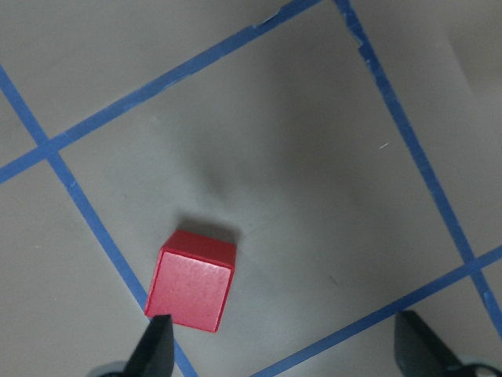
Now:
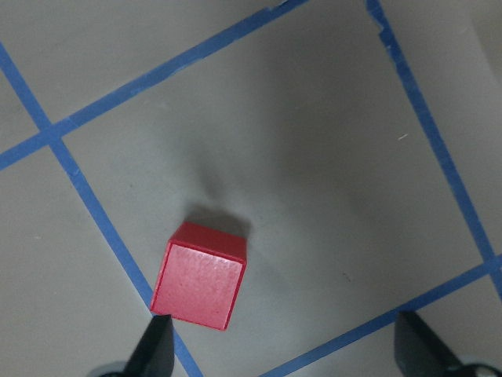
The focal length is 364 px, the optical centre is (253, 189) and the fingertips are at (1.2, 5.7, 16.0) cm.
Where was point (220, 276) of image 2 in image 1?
[210, 281]
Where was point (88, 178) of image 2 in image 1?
[84, 190]
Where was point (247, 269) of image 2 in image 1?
[236, 274]
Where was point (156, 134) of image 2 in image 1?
[149, 147]
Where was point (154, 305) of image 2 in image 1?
[148, 309]
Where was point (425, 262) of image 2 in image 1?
[409, 264]
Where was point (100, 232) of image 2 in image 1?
[97, 240]
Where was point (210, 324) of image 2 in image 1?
[202, 327]
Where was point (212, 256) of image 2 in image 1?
[202, 262]
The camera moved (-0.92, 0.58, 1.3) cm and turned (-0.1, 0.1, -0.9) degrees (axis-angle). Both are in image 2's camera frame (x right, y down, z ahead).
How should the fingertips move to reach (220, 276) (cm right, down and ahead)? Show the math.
In image 1: (210, 281)
Lens distortion: small
With the camera's turn undone = (210, 281) rotated by (0.1, -0.1, 0.9) degrees = (208, 280)
Shift in x = 208 - 220 = -12 px
Pixels from centre = 208 - 253 = -45 px
Depth = (focal length * move right - pixels from centre * move ahead) / shift = (364 * (-0.92) - (-45) * 1.3) / (-12) = (-334.88 - (-58.5)) / (-12) = -276.38 / (-12) = 23.0 cm
Right of the camera = (x - centre x) * depth / focal length = (220 - 253) * 23.0 / 364 = -2.1 cm
Down from the camera = (y - centre y) * depth / focal length = (276 - 189) * 23.0 / 364 = 5.5 cm
From the fingertips = (right, down, depth) - fingertips = (-2.1, 5.5, 23.0) - (1.2, 5.7, 16.0) = (-3.3, -0.2, 7.0) cm
Is that point where the fingertips would close? no
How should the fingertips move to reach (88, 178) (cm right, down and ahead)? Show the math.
In image 1: (84, 190)
Lens distortion: small
With the camera's turn undone = (84, 190) rotated by (0.1, -0.1, 0.9) degrees = (83, 187)
Shift in y = 187 - 178 = 9 px, too small to triangulate
Estimated depth ~ 26.0 cm
Right of the camera = (x - centre x) * depth / focal length = (88 - 253) * 26.0 / 364 = -11.8 cm
Down from the camera = (y - centre y) * depth / focal length = (178 - 189) * 26.0 / 364 = -0.8 cm
From the fingertips = (right, down, depth) - fingertips = (-11.8, -0.8, 26.0) - (1.2, 5.7, 16.0) = (-13.0, -6.5, 10.0) cm
Is that point where the fingertips would close? no
